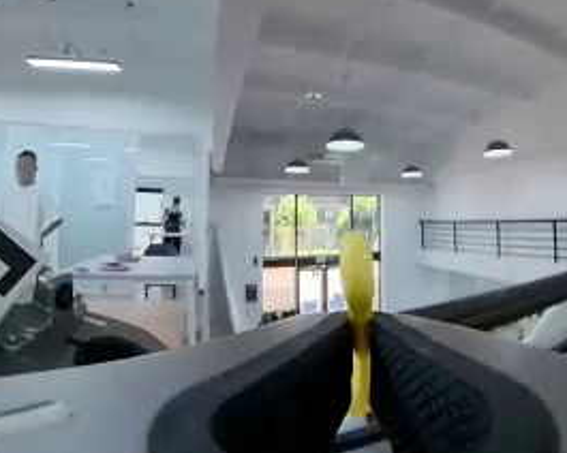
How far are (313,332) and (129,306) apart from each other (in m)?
1.710

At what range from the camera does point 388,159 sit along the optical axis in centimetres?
682.2

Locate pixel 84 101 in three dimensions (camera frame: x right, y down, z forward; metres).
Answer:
(-3.117, -1.729, 4.532)

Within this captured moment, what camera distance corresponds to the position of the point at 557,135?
164.71 inches

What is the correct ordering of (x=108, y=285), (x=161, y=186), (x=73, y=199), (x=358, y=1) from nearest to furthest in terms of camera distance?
1. (x=108, y=285)
2. (x=358, y=1)
3. (x=73, y=199)
4. (x=161, y=186)

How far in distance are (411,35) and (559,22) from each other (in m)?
2.010

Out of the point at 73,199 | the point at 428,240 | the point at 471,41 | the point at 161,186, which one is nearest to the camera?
the point at 471,41

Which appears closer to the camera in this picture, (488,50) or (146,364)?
(146,364)

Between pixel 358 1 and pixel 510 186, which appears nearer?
pixel 358 1

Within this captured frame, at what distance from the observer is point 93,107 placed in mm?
4521

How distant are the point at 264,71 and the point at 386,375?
16.205 feet

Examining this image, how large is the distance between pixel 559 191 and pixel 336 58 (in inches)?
180.39

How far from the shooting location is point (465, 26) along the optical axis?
120.23 inches

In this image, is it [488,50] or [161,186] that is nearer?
[488,50]

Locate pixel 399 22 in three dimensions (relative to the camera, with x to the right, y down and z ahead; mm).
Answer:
(1308, -2419, 3168)

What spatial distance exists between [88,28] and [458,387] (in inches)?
197.33

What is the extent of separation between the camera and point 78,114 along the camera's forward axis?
444.1 centimetres

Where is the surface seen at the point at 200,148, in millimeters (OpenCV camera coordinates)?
(-1356, -1198, 5136)

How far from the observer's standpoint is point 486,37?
3.169 meters

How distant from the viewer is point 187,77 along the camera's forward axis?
15.383ft

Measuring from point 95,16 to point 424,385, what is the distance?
15.487 ft

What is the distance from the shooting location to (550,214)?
14.966 ft

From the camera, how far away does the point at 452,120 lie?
573.1 cm
